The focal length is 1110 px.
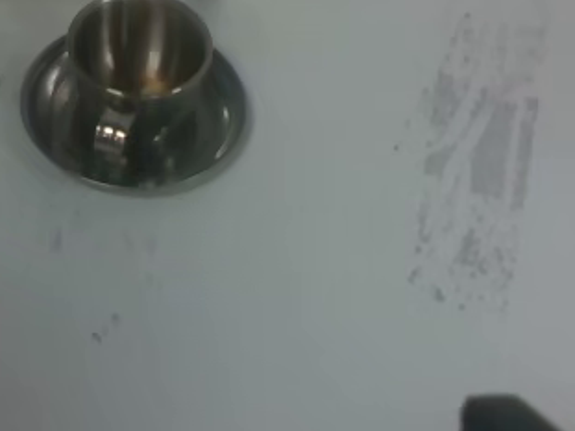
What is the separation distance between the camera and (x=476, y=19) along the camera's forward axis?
53.9 cm

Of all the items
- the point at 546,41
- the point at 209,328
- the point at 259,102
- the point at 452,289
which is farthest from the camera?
the point at 546,41

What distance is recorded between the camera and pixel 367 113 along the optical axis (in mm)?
492

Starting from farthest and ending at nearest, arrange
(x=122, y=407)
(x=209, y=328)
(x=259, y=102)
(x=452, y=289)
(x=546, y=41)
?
(x=546, y=41)
(x=259, y=102)
(x=452, y=289)
(x=209, y=328)
(x=122, y=407)

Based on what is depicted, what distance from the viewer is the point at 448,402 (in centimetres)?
41.2

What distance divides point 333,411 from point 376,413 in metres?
0.015

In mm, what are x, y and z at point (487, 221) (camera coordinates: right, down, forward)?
(80, 2, 465)

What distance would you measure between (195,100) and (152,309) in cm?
8.9

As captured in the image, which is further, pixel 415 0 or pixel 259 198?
pixel 415 0

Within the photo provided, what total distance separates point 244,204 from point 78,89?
81 mm

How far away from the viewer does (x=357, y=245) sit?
1.467 ft

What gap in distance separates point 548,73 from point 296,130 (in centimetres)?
12.5

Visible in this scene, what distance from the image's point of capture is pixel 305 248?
44.2cm

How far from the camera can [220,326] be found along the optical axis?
1.360ft

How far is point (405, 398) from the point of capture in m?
0.410

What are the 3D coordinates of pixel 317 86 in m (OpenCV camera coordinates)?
(0.013, -0.058, 0.497)

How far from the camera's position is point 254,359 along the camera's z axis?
16.08 inches

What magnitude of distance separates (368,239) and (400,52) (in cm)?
11.0

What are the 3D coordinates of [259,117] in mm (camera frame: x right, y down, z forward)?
(-12, -42, 480)

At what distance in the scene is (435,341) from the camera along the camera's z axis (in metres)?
0.426

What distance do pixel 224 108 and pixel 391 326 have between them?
0.118 m

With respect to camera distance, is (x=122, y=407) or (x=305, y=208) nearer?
(x=122, y=407)

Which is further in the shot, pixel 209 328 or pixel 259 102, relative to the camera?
pixel 259 102
